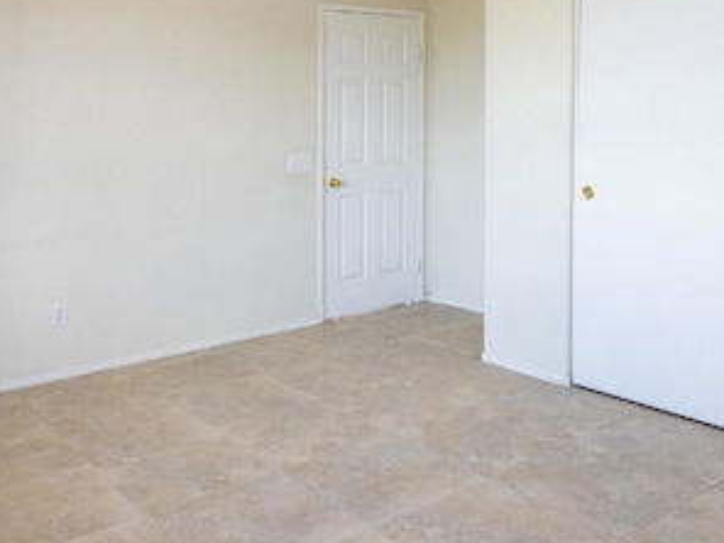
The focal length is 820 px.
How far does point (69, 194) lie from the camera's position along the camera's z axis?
434 centimetres

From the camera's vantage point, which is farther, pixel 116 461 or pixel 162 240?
pixel 162 240

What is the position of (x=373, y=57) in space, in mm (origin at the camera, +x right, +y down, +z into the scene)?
(72, -1468, 5594)

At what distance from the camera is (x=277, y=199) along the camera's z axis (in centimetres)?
522

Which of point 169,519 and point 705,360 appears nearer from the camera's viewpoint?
point 169,519

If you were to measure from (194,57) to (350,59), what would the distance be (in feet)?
3.87

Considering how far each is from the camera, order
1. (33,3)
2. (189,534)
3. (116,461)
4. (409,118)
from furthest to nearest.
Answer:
1. (409,118)
2. (33,3)
3. (116,461)
4. (189,534)

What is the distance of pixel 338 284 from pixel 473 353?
3.97 ft

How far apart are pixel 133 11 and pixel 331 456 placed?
269cm

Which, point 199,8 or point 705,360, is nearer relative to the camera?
point 705,360

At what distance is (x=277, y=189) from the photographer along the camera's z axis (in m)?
5.21

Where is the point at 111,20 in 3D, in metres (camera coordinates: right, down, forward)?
(-1.36, -1.36, 4.38)

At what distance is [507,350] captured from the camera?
4490 millimetres

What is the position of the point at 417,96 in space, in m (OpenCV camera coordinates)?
(0.39, -1.26, 5.90)

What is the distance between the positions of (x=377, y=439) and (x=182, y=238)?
1930 millimetres

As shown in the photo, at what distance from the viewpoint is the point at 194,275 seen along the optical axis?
4887 mm

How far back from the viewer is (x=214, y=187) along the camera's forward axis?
4.91 meters

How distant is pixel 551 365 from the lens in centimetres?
426

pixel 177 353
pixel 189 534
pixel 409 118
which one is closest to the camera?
pixel 189 534

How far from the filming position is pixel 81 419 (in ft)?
12.5

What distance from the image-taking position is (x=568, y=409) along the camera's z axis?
3858 millimetres

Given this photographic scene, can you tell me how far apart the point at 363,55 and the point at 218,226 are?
1.59 meters

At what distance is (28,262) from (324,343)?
1.77 m
